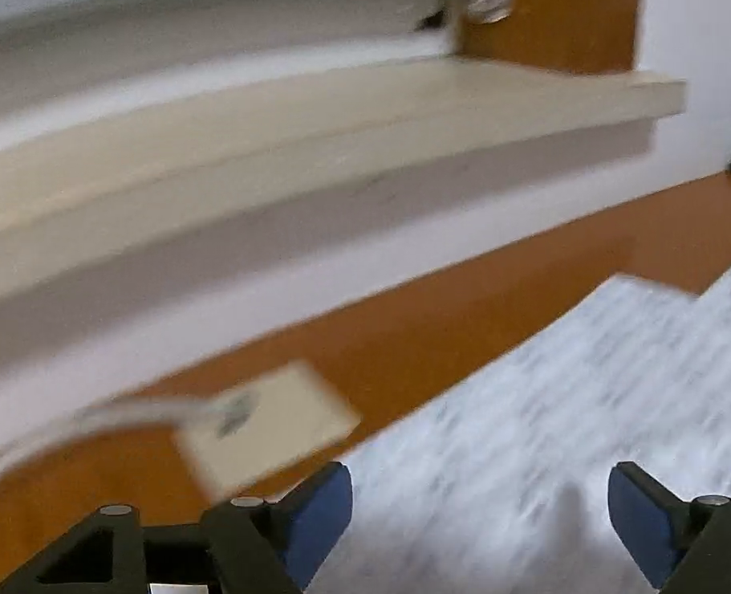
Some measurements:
What's farther from the viewpoint: the point at (592, 36) or the point at (87, 99)?
A: the point at (87, 99)
B: the point at (592, 36)
B
How far into the scene is the point at (608, 270), counting from the camera?
A: 358 mm
B: 761 mm
A
Camera-to-point at (116, 120) range?
A: 287 mm
B: 103 mm
C: 172 mm
D: 62 mm
A
How far is the point at (592, 36) away from the point at (446, 120)?
A: 46 mm
B: 152 mm
C: 25 mm
D: 83 mm
B
